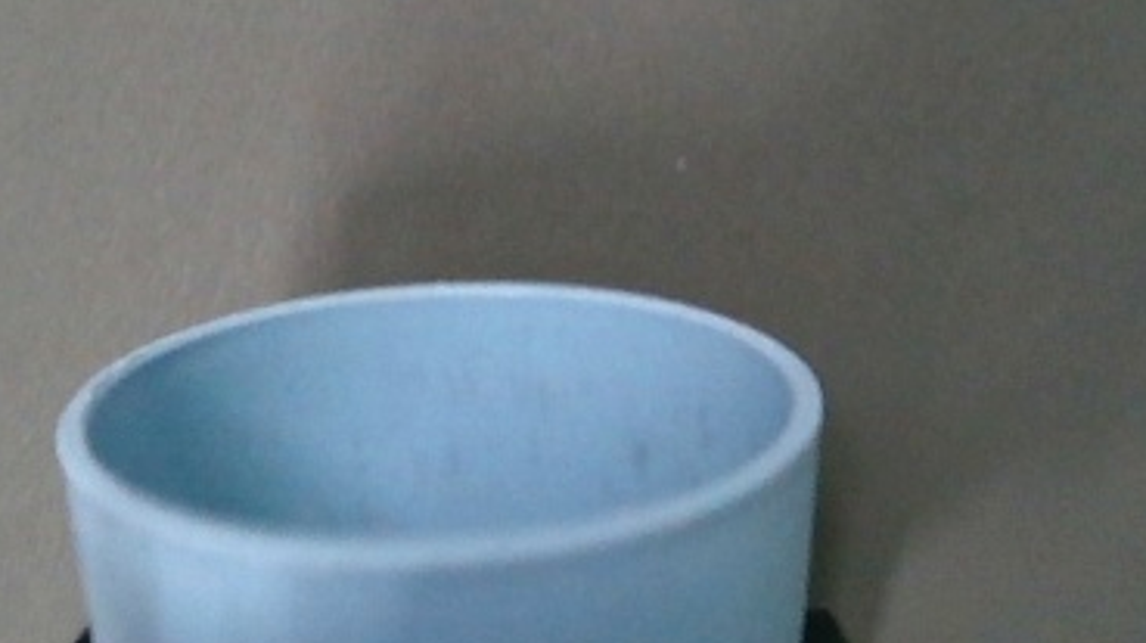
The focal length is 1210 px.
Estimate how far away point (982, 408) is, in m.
0.182
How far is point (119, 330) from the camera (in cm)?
19.0
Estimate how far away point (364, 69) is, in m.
0.180
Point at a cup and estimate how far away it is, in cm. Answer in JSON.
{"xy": [445, 557], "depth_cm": 10.1}
